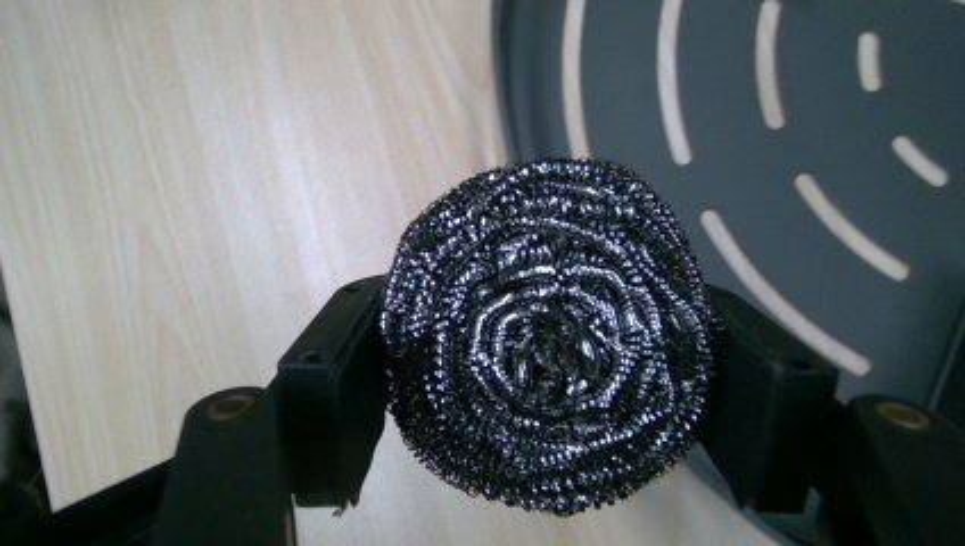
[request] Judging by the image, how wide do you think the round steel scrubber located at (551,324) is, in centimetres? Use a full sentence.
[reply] A gripper closing on the round steel scrubber located at (551,324) needs an opening of about 4.5 cm.
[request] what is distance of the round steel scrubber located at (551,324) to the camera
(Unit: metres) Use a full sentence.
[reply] Measured from the camera, the round steel scrubber located at (551,324) is 0.063 m away.
